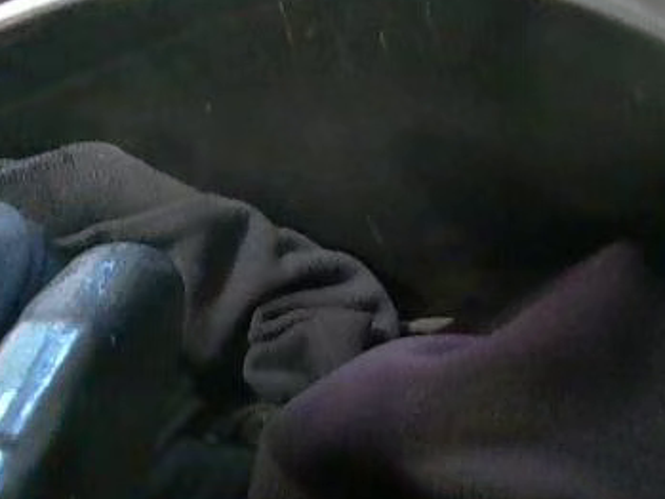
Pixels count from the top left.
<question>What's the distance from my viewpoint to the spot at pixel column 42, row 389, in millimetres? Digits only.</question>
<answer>70</answer>
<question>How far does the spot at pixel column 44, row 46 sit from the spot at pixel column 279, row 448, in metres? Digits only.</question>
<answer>0.106</answer>
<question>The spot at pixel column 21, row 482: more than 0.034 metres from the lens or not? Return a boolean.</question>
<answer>True</answer>
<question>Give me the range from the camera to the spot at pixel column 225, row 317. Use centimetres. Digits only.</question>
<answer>21.2</answer>
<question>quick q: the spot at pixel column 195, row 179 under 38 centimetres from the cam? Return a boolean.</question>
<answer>True</answer>
